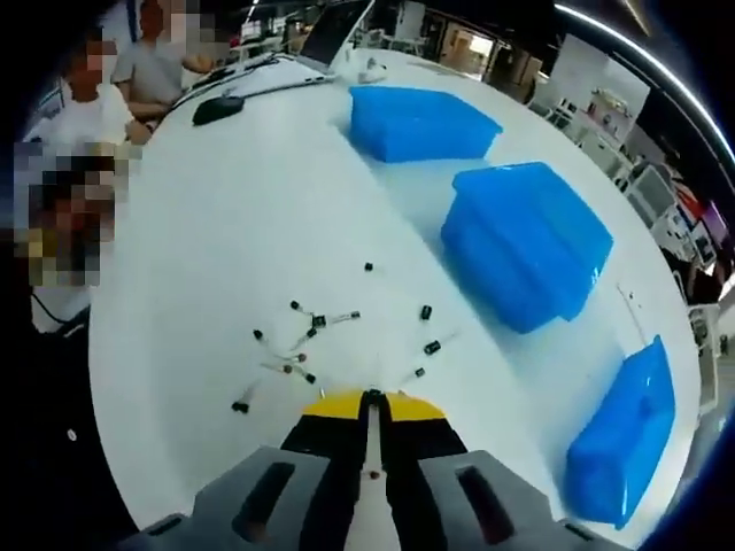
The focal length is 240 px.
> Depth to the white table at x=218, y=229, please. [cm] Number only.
16.9
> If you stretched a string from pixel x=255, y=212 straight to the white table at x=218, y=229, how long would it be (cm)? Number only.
3.5
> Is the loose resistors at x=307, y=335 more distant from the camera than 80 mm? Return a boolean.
True
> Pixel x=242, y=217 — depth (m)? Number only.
0.177
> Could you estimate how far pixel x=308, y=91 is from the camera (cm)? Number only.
35.6
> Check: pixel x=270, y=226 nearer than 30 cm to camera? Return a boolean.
True
